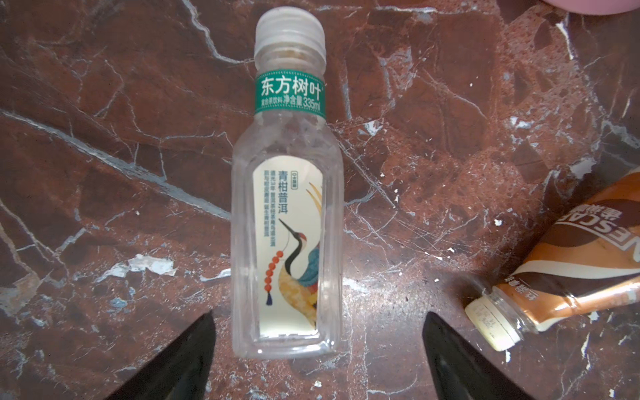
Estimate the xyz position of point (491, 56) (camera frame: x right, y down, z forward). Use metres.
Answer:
(0.124, -0.096, 0.161)

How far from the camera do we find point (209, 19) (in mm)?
145

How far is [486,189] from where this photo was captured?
0.17 meters

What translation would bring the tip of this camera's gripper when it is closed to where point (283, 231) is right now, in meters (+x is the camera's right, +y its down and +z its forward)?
(-0.015, -0.037, 0.006)

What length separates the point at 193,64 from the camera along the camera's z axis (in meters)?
0.15

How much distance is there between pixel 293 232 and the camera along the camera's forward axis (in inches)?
3.98

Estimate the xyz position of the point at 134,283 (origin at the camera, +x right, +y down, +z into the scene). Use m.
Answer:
(-0.134, 0.057, 0.163)

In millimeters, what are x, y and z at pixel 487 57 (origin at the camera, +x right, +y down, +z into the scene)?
(121, -95, 161)

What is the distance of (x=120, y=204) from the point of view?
0.15 m

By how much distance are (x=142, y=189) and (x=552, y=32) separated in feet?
1.02

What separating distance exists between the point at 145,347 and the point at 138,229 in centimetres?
8.6

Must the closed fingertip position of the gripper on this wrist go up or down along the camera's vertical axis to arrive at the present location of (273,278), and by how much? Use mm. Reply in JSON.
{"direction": "up", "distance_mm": 18}

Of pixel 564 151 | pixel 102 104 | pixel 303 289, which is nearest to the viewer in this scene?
pixel 303 289

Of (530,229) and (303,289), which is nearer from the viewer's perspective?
(303,289)

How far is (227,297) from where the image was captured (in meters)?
0.17

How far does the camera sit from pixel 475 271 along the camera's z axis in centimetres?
18.2

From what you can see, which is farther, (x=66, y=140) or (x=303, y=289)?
(x=66, y=140)

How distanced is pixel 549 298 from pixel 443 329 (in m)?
0.13

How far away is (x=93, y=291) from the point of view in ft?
0.53

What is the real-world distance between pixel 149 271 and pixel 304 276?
131mm

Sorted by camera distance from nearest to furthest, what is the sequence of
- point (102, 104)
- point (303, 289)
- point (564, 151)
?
point (303, 289), point (102, 104), point (564, 151)

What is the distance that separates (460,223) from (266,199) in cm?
15.5

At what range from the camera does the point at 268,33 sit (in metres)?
0.12

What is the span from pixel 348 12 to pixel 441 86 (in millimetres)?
80

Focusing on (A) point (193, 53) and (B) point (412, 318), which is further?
(B) point (412, 318)

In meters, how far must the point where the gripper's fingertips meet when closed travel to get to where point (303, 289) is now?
0.02

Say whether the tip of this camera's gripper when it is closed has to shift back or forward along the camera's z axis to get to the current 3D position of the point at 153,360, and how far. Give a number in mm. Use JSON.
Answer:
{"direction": "back", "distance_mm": 24}
